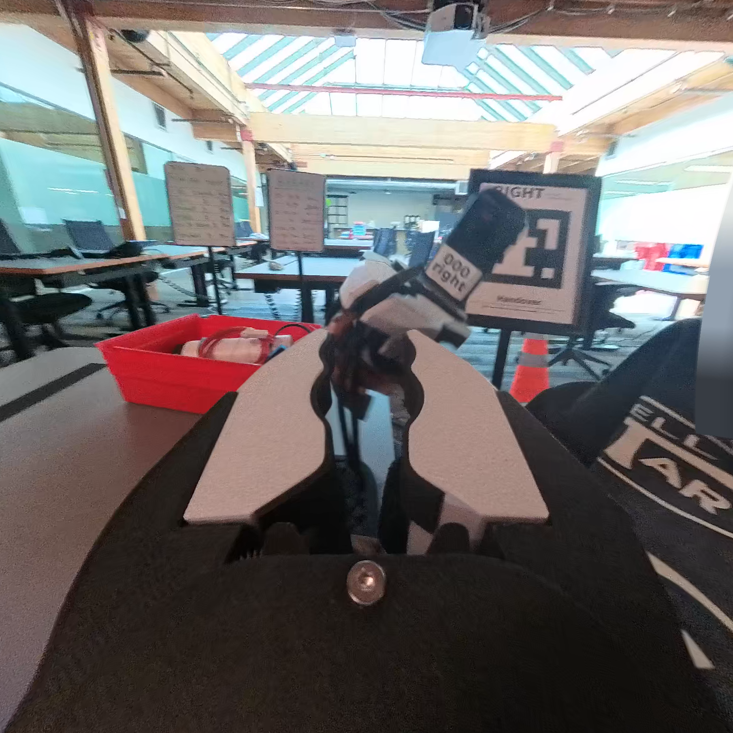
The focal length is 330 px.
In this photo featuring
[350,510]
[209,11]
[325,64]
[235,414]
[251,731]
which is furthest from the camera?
[325,64]

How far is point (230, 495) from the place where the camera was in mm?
67

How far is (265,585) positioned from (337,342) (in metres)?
0.124

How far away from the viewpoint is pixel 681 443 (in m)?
0.236

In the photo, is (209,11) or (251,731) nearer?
(251,731)

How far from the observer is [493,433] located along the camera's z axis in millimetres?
80

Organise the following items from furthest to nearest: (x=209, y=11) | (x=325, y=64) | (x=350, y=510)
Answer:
(x=325, y=64) > (x=209, y=11) > (x=350, y=510)

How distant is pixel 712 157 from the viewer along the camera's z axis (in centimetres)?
414.0

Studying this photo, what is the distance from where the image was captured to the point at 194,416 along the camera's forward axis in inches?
19.82

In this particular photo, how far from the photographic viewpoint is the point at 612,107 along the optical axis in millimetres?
4674

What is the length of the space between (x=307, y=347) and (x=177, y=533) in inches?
2.59

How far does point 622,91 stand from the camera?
4503 millimetres

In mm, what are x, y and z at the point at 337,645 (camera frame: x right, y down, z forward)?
(-4, 37, 44)

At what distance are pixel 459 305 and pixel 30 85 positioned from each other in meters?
6.608

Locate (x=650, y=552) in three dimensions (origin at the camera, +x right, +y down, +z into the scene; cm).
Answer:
(18.9, 12.4, 21.8)

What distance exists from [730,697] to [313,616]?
0.811ft

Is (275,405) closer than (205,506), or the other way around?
(205,506)

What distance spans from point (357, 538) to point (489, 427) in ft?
0.832

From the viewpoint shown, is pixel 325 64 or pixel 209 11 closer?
pixel 209 11

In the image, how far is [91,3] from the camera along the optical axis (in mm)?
3235

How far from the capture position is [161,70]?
183.96 inches

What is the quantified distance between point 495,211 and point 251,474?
241 millimetres

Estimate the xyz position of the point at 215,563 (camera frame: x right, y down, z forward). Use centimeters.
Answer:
(-2.6, 3.3, 5.6)
